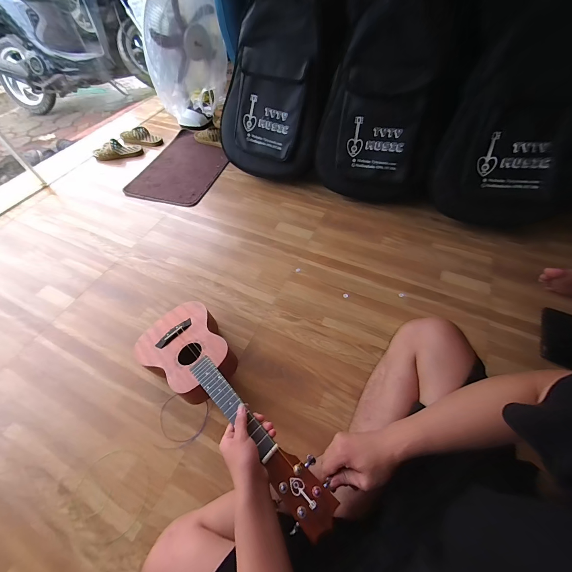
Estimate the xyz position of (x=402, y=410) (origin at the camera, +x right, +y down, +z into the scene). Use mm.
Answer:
(208, 221, 467)

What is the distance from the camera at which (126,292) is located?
862 millimetres

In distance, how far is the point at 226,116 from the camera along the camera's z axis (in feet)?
3.438

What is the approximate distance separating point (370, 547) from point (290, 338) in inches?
17.47

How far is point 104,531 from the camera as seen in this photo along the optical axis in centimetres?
53.1

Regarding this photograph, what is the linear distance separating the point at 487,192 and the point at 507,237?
205mm

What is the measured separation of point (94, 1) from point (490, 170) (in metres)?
2.475

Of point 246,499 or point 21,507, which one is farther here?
point 21,507

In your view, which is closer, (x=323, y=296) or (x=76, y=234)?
(x=323, y=296)

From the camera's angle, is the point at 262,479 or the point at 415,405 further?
the point at 415,405

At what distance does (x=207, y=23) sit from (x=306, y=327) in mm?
1406

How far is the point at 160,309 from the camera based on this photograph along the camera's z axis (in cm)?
82.3

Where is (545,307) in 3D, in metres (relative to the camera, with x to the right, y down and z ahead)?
(0.752, 0.061, 0.762)

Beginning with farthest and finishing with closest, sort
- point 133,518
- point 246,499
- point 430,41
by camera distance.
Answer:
point 430,41, point 133,518, point 246,499

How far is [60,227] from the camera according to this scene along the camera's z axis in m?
1.052

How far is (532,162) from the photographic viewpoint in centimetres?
76.4

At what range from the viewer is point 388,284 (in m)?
0.834

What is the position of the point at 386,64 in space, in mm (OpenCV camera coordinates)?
(304, -670, 794)

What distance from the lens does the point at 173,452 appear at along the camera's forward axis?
1.983 feet

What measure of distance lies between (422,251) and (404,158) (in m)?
0.322

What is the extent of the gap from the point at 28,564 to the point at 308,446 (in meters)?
0.581

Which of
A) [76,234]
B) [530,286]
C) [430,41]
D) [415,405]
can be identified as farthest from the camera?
[76,234]

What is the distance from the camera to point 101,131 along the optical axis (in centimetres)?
150.3
